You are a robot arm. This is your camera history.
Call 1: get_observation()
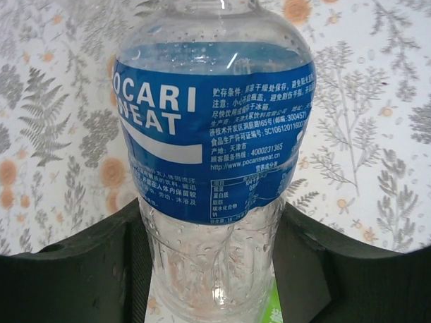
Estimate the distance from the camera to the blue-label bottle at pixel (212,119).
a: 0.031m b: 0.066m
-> b
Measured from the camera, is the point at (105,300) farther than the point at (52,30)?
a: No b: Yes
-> a
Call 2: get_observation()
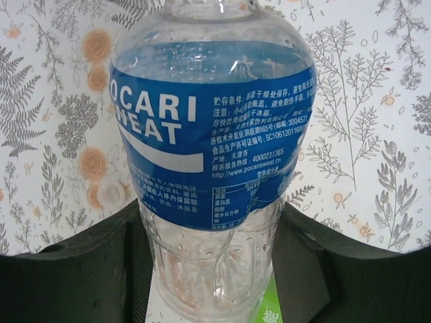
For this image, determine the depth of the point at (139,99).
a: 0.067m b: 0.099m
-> a
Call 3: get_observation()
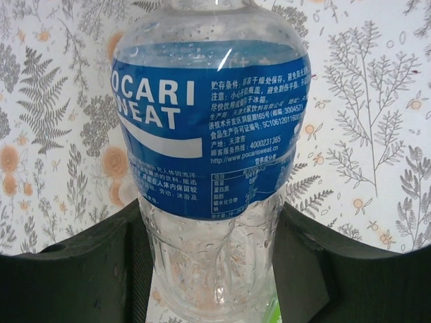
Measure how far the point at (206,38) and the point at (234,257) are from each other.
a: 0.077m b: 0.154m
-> a
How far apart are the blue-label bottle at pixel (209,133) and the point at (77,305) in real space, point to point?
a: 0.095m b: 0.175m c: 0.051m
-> c
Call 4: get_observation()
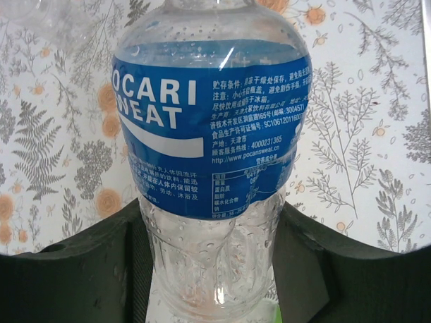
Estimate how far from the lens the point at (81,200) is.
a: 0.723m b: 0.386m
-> b
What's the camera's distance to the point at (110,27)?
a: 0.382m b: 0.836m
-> a
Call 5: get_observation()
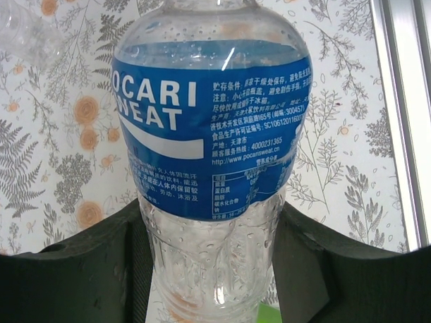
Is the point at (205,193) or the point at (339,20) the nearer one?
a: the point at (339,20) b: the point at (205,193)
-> b
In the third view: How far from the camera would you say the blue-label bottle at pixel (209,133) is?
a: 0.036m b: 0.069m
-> b
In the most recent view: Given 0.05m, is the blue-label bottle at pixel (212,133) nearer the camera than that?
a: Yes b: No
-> b
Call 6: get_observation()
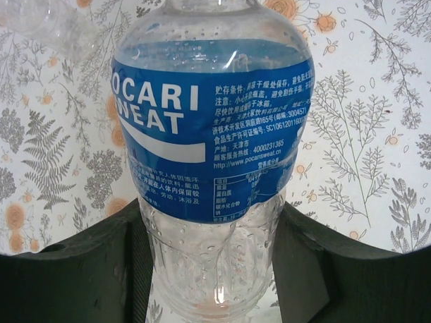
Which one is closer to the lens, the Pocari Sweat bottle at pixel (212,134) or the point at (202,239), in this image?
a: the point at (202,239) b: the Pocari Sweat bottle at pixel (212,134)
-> b
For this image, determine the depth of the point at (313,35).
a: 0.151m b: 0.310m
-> b
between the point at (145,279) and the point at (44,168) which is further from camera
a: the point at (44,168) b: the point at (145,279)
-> a
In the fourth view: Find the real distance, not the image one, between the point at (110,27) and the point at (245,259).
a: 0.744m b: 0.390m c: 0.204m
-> b
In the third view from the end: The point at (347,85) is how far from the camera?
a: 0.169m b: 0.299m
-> b
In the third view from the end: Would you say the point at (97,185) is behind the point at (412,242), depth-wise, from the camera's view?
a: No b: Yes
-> b
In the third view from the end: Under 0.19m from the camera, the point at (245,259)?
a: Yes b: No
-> a
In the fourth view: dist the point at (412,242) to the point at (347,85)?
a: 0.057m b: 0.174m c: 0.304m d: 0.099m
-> b
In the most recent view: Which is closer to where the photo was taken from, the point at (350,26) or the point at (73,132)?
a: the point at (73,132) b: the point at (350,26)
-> b
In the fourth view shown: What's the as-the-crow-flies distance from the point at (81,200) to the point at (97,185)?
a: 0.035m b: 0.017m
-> a
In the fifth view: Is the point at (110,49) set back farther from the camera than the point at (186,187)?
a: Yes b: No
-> a
